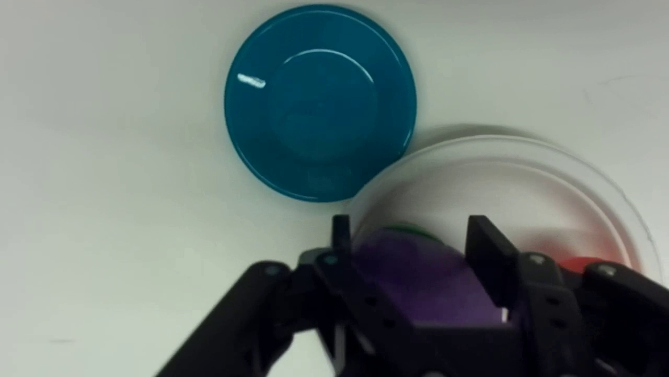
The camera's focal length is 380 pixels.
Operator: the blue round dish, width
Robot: approx. 0.100 m
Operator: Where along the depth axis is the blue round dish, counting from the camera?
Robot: approx. 0.203 m
